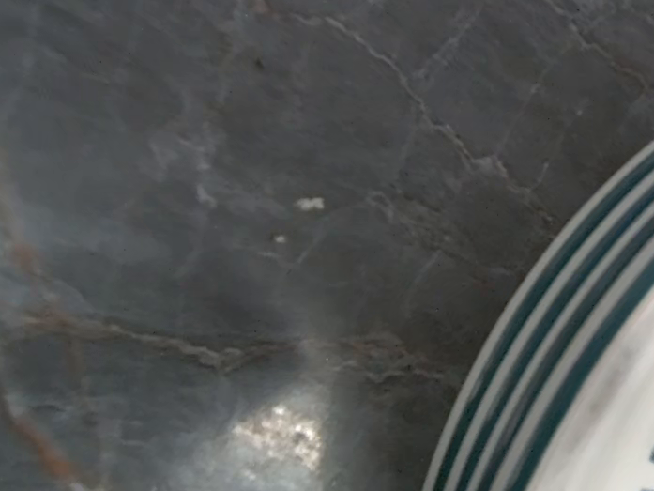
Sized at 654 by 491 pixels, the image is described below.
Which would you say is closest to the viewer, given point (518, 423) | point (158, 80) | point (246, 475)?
point (518, 423)

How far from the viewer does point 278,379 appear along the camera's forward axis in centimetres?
12.5

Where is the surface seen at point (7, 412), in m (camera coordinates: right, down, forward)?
(-0.046, 0.023, 0.119)

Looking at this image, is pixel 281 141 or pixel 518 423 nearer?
pixel 518 423

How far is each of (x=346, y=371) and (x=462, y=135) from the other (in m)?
0.048

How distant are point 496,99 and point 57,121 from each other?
71 millimetres

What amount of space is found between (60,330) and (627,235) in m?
0.089

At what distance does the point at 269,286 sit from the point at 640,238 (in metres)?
0.065

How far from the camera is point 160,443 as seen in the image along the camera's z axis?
0.125 metres

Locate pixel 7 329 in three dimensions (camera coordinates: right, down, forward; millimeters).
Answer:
(-45, 11, 116)

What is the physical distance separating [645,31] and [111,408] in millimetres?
119

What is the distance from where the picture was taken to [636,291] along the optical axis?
0.265ft

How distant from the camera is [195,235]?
11.6 centimetres

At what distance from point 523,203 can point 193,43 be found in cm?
6.5

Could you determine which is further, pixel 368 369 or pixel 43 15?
pixel 368 369

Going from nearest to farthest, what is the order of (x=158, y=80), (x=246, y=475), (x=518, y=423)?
(x=518, y=423), (x=158, y=80), (x=246, y=475)

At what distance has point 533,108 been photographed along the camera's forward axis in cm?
11.9

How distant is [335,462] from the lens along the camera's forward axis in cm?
13.3

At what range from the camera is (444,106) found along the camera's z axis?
116 mm

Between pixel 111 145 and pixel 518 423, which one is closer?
pixel 518 423

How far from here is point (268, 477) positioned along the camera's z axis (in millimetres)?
131

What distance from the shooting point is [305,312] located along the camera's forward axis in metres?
0.123

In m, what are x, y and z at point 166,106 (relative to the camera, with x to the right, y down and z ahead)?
(-0.023, -0.021, 0.109)
